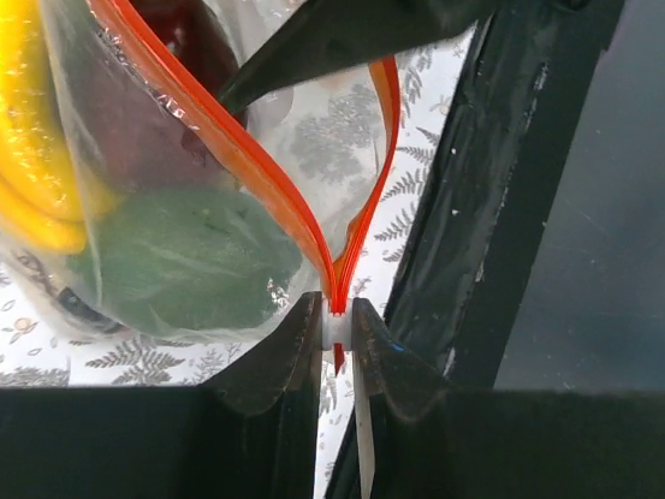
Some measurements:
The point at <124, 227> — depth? Roughly 6.5 inches from the viewpoint.
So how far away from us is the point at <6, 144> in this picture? The depth is 6.6 inches.
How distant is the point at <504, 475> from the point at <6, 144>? Around 7.7 inches, point to point.
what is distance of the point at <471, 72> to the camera I'd estimate 15.7 inches.
